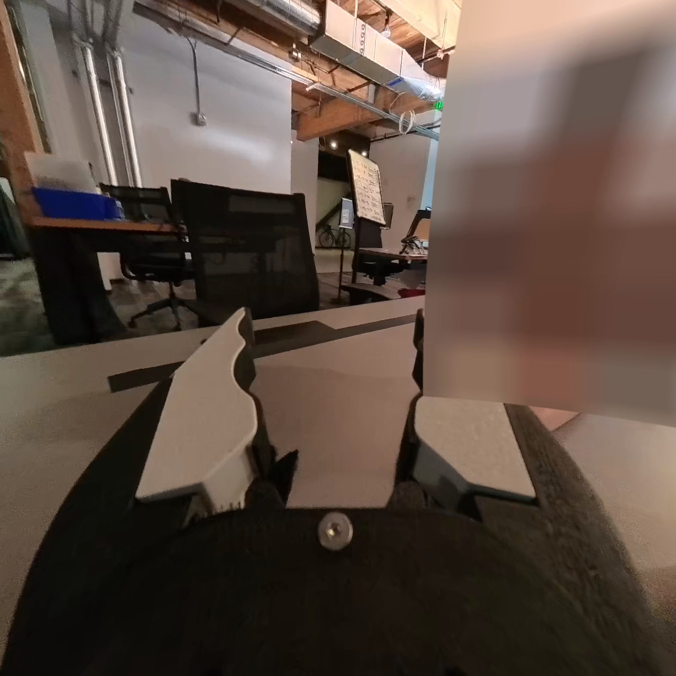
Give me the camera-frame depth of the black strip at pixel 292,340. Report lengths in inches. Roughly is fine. Around 21 inches.
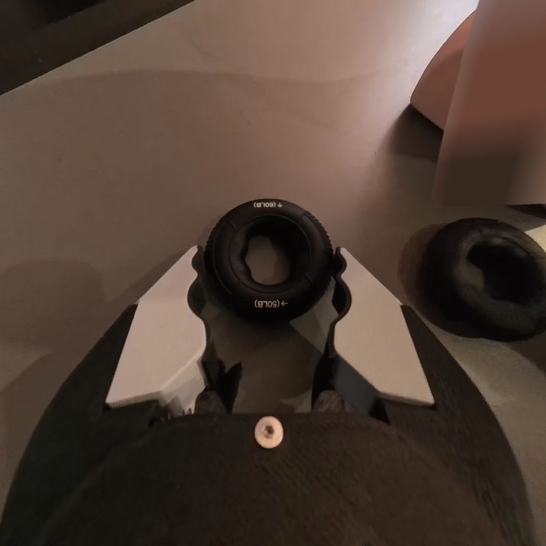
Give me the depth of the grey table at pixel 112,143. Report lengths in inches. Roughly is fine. Around 7 inches.
